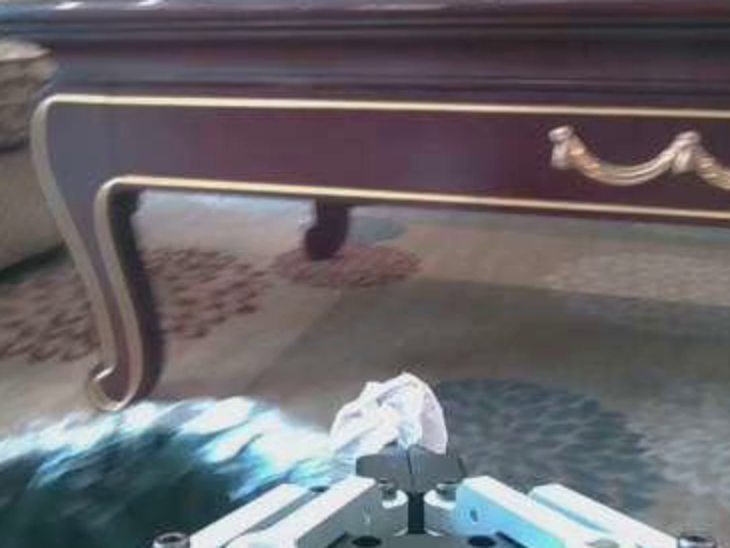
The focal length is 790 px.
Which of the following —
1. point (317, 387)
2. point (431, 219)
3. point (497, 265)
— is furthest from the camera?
point (431, 219)

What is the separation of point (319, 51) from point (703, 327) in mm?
817

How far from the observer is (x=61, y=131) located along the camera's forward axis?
91.0cm

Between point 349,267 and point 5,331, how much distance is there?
641 mm

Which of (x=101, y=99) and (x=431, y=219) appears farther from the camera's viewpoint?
(x=431, y=219)

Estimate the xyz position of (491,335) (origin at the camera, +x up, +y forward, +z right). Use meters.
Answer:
(-0.097, 1.242, 0.199)

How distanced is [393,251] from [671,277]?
56.0 cm

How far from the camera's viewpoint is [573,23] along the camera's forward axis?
675mm

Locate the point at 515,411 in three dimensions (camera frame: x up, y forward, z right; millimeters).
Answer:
(-176, 1004, 192)

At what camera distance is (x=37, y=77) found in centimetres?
137.2

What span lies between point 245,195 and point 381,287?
624 mm

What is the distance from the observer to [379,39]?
74.7 centimetres

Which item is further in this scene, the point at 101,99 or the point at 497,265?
the point at 497,265

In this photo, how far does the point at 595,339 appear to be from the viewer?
121.7 cm

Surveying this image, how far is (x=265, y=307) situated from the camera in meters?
1.375

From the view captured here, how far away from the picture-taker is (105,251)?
95.2 cm

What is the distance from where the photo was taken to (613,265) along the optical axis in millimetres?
1565

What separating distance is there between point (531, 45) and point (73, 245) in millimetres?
594

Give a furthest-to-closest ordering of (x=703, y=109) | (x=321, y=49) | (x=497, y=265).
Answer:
(x=497, y=265) → (x=321, y=49) → (x=703, y=109)

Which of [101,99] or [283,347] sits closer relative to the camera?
[101,99]

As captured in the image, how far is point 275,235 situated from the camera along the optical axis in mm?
1811

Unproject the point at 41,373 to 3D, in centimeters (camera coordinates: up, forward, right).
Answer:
(-14.5, 113.9, -47.3)

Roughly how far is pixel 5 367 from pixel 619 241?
48.98 inches
